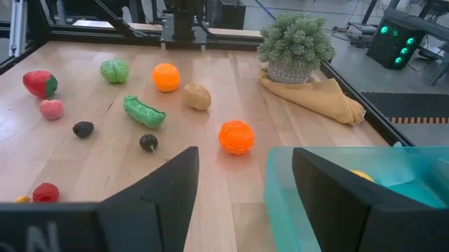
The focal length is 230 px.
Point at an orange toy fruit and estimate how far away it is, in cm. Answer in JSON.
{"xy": [236, 135], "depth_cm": 32.1}
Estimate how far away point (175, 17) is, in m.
0.592
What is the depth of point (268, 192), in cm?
26.0
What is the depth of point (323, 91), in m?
0.457
